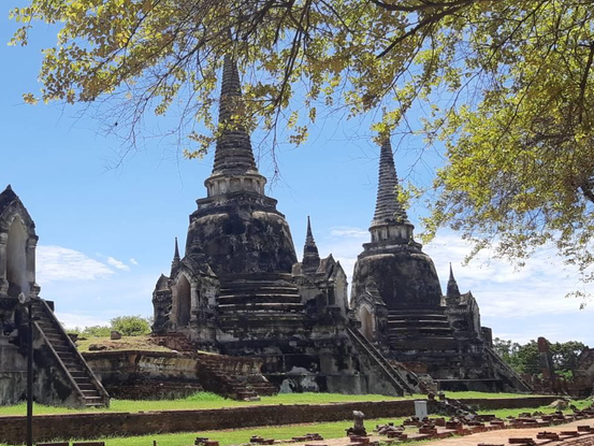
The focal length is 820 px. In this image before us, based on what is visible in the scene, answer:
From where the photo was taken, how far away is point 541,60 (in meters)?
9.94

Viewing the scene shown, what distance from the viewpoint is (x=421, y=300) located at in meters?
44.6

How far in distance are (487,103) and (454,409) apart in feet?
59.4

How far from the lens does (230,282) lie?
109ft

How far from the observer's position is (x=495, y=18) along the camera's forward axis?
397 inches

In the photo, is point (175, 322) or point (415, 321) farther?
point (415, 321)

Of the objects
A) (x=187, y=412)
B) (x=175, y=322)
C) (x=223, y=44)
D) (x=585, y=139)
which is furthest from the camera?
(x=175, y=322)

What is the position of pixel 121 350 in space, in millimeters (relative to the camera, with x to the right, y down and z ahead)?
(-5127, 3744, 24038)

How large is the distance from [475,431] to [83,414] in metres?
9.27

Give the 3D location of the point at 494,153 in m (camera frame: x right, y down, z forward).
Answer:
(2.88, -1.02, 11.92)

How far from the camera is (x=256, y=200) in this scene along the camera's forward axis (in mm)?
35346

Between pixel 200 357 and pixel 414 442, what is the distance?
11143mm

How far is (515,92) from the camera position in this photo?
12.0 meters

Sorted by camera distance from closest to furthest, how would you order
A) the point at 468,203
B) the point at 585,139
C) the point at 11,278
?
the point at 585,139, the point at 468,203, the point at 11,278

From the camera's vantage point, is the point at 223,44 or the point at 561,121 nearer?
the point at 223,44

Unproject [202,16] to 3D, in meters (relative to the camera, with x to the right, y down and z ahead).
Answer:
(-0.98, -2.13, 8.53)

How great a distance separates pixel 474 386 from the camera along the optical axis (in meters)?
42.3

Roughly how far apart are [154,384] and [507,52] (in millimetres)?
16915

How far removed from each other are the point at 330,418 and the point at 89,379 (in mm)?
6914

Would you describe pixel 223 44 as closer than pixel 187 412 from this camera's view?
Yes

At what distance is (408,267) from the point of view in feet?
148

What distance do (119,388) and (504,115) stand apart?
1560cm

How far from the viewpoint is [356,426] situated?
1641 cm
